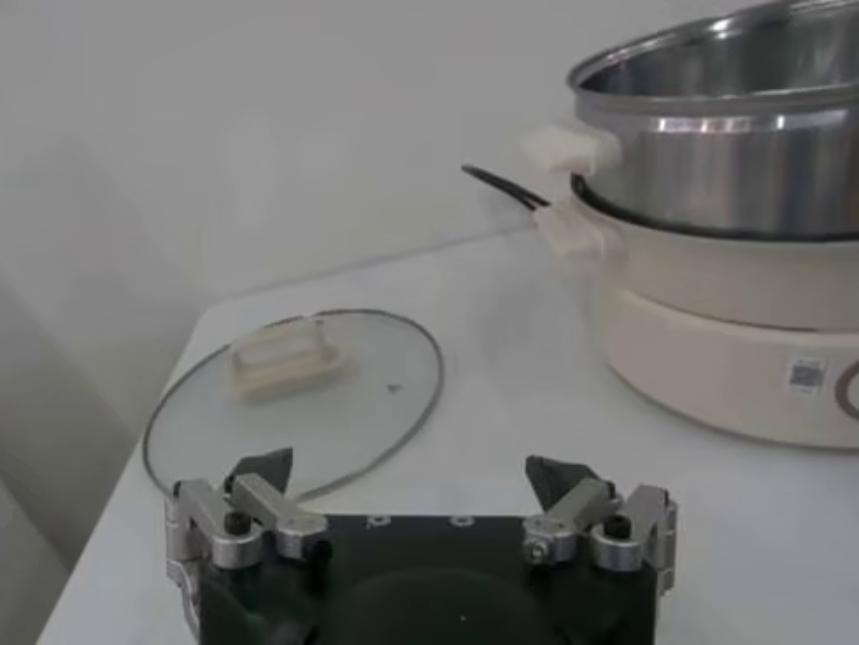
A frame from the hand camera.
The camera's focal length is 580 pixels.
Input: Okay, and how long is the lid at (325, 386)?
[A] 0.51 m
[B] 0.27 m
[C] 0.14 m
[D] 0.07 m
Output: B
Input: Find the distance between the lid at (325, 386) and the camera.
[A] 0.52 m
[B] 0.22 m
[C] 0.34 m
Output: A
